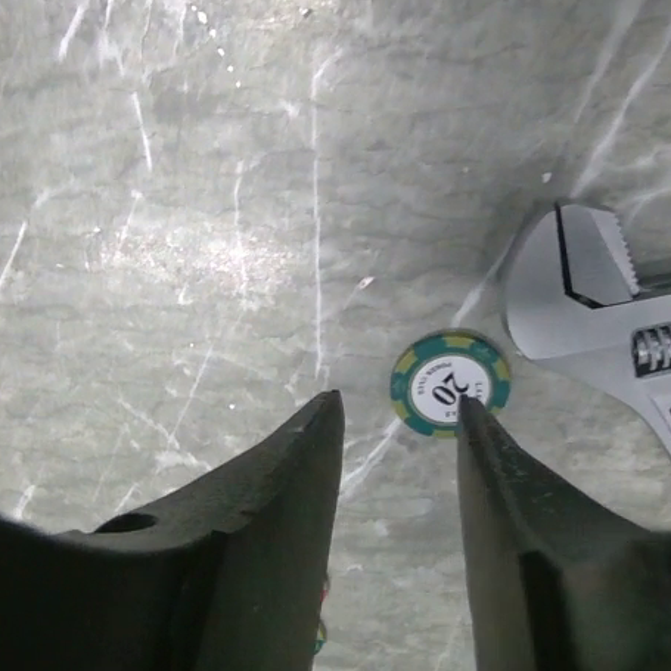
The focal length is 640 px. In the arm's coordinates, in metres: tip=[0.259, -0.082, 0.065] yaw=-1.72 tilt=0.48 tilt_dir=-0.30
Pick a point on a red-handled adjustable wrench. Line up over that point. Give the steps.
Red-handled adjustable wrench: pixel (615, 329)
Spot straight below the gripper: (392, 315)
Offset right in the image ≈ 0.067 m
Offset up in the image ≈ 0.001 m
Image right, in the arm's axes = (cos(yaw), sin(yaw)) = (cos(-1.72), sin(-1.72)) = (-0.149, -0.989)
Image up, in the arm's axes = (-sin(yaw), cos(yaw)) = (0.989, -0.149)
Move = offset right · image right + offset up · image up = 0.067 · (-0.149, -0.989) + 0.001 · (0.989, -0.149) = (-0.009, -0.066) m
Goal = tip + move = (0.259, -0.082) + (-0.009, -0.066) = (0.250, -0.148) m
Length of the move = √((-0.009)² + (-0.066)²) = 0.067 m
Lined up already (within 0.02 m)? 0.067 ≥ 0.02, so no
